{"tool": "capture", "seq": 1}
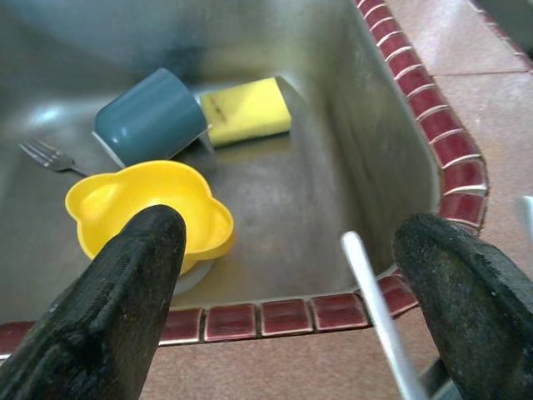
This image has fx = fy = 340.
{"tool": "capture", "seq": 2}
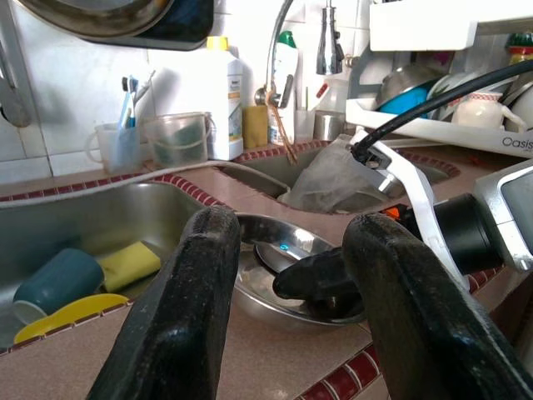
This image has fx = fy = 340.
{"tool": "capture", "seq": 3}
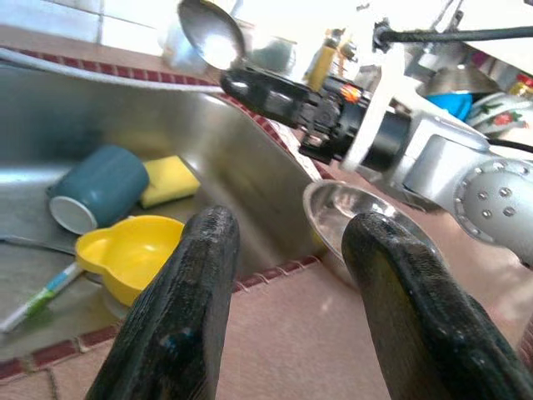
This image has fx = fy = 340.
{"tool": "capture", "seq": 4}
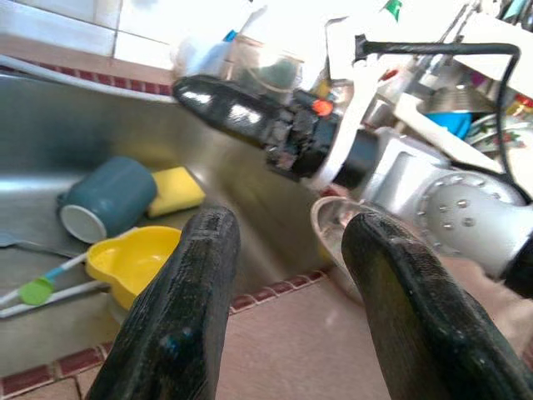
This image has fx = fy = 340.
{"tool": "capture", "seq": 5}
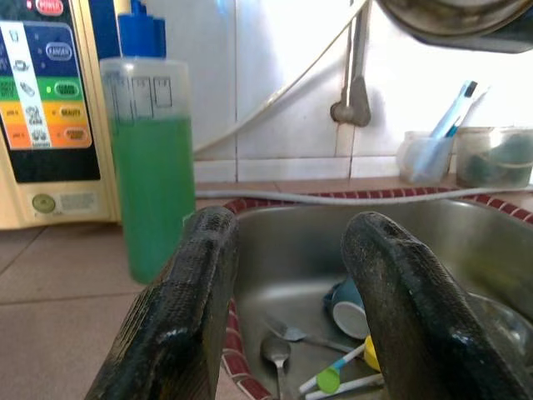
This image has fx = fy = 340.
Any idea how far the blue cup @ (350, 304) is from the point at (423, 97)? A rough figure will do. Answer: 352 mm.
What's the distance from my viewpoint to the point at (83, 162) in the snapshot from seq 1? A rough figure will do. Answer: 364 mm.
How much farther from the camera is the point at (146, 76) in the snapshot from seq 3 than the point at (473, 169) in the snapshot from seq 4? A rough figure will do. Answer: 204 mm.
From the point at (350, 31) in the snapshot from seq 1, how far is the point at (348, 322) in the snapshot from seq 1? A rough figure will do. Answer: 241 mm.
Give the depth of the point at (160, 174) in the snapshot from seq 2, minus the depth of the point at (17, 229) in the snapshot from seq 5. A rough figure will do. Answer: 225 mm.
